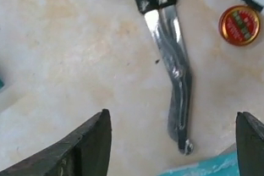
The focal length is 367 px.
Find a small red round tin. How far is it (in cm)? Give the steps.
Location: (239, 25)
Opposite edges: (219, 25), (260, 25)
Size in the image = 260 - 219 = 41 px
True size ~ 2.5 cm
Depth = focal length * true size / size in the image = 367 * 2.5 / 41 = 22.4 cm
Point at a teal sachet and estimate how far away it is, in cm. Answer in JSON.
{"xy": [196, 175], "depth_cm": 24.6}
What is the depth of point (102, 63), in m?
0.247
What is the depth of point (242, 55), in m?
0.239
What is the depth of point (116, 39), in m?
0.244
